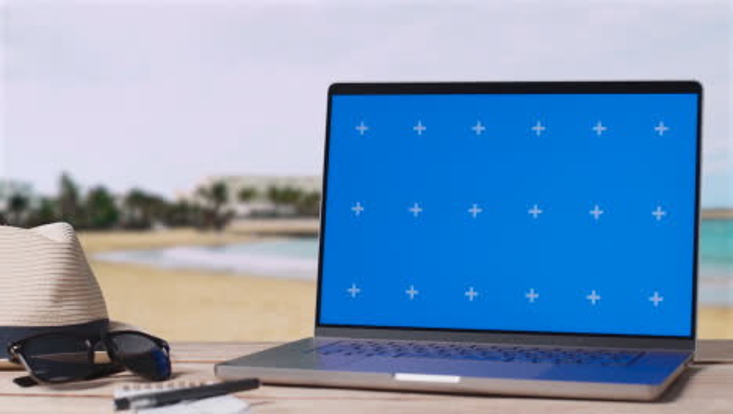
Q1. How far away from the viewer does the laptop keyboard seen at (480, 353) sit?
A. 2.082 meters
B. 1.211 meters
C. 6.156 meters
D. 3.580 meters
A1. B

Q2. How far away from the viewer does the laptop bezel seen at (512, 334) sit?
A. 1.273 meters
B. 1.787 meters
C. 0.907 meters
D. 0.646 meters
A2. A

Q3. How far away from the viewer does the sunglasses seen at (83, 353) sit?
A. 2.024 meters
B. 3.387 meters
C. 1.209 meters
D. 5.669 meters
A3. C

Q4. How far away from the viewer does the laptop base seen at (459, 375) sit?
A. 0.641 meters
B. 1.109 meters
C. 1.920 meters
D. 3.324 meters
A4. B

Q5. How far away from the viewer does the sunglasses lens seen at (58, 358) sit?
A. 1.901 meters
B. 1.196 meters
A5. B

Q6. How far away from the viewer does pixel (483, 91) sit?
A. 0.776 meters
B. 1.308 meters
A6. B

